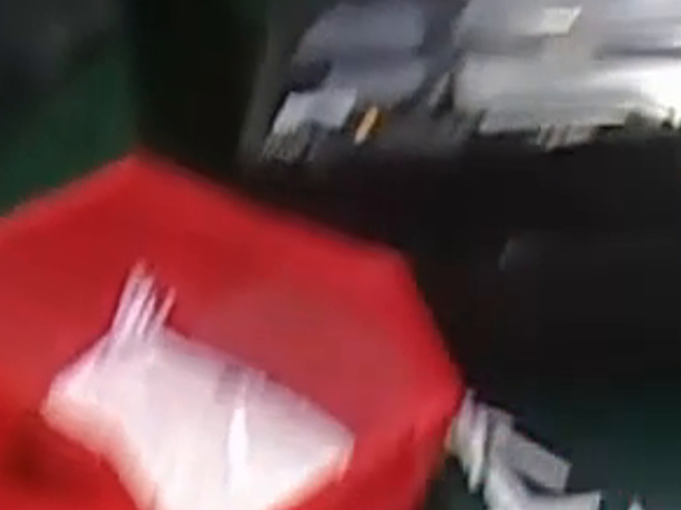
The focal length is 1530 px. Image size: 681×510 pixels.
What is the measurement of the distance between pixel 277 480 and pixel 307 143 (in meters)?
0.10

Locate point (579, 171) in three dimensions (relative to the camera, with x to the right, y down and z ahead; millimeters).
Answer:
(73, -26, 468)

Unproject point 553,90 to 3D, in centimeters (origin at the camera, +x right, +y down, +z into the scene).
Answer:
(7.0, -5.4, 49.8)

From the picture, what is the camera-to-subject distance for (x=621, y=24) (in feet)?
1.75

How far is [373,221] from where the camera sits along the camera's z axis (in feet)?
1.56

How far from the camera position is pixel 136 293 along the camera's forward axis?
20.68 inches

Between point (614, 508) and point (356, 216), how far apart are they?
0.390 ft

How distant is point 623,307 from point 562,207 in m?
0.04

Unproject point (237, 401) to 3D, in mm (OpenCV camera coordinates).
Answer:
(-31, 45, 483)

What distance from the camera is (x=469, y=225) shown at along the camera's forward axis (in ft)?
1.56

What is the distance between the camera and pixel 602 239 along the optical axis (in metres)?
0.48

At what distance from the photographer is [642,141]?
0.47 metres

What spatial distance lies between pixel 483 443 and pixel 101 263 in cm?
13.1

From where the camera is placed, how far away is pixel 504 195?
0.47m

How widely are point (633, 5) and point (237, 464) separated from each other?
8.49 inches

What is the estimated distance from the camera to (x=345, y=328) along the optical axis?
1.523 feet

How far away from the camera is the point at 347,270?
0.46 m

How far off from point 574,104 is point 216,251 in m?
0.12
